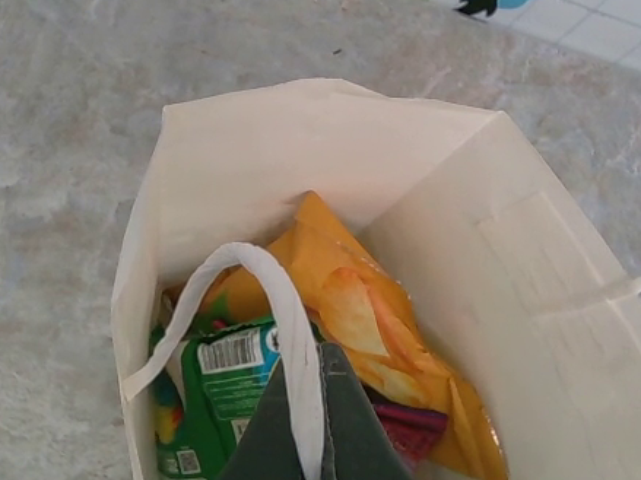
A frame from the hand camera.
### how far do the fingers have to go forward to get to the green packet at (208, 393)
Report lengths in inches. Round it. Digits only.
5

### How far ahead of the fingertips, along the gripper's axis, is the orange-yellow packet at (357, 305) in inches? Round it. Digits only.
6

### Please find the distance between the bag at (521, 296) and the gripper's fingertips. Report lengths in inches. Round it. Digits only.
5

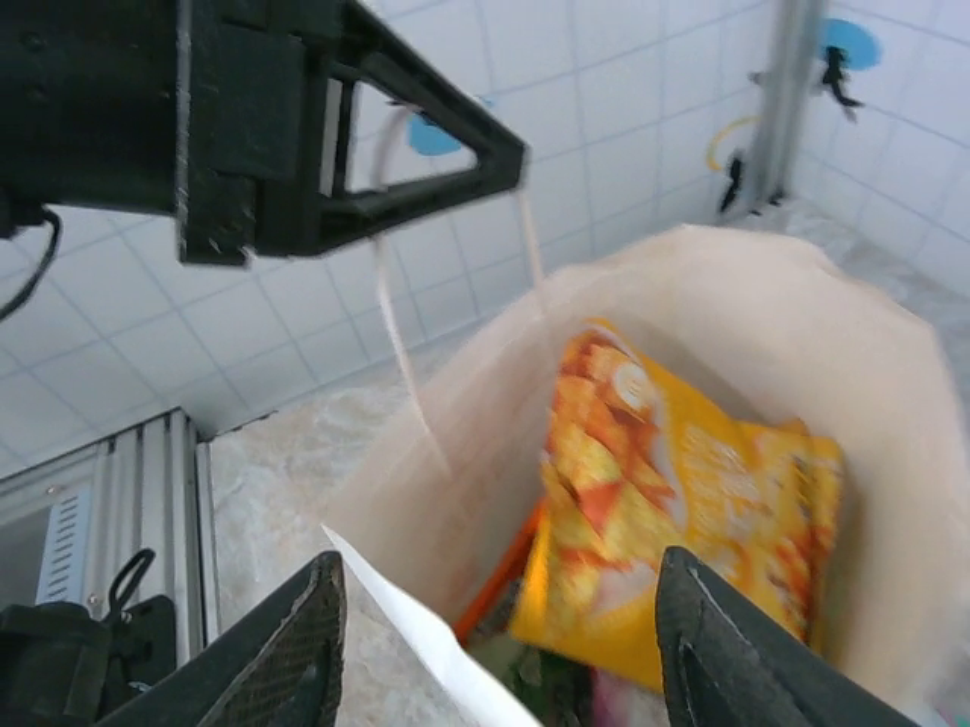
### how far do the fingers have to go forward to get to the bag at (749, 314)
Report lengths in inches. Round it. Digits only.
8

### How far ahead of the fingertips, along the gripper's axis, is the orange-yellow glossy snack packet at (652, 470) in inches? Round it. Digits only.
5

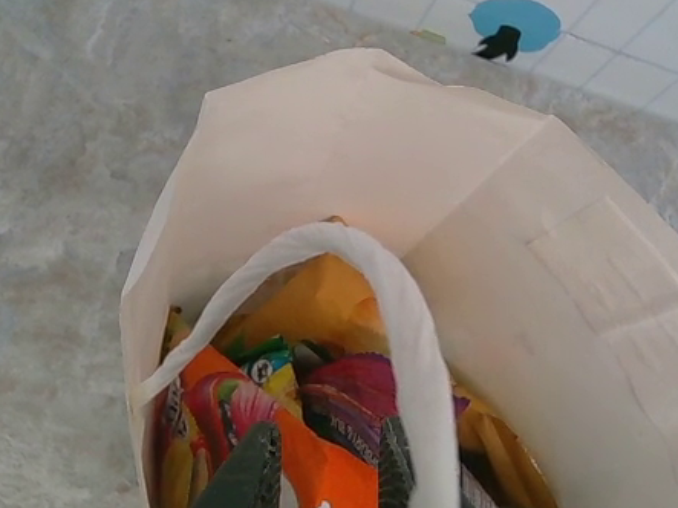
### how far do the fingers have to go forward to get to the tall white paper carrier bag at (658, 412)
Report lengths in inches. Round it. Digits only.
3

